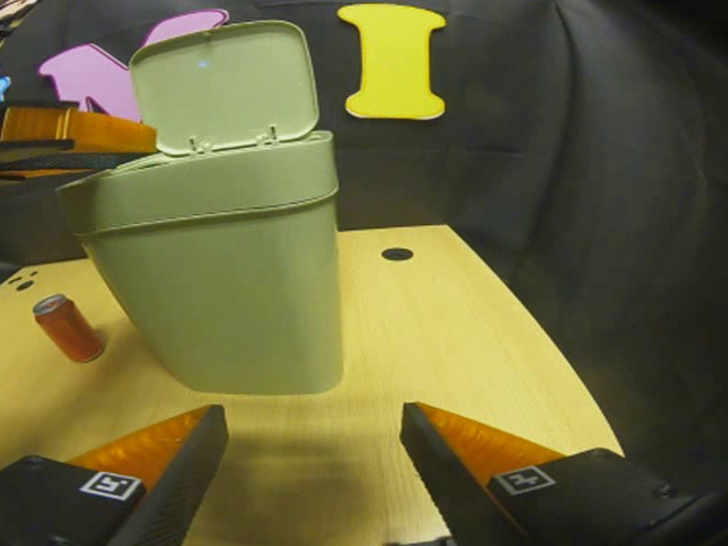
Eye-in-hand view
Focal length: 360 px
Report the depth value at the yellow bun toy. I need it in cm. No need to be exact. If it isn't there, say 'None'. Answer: None
Point to the red can, then give the depth in cm. If it isn't there, say 'None'. Answer: [67, 327], 33 cm
Depth estimate for point [481, 236], please. I need it in cm. No need to be exact. Answer: I'd estimate 81 cm.
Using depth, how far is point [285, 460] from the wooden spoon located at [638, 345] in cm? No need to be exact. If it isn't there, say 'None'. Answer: None
Find a green bin. Give the pixel, then the depth in cm. If it isn't there, say 'None'. Answer: [225, 288], 25 cm
Point to the light wooden table. If it isn't there, say 'None'. Answer: [440, 342]
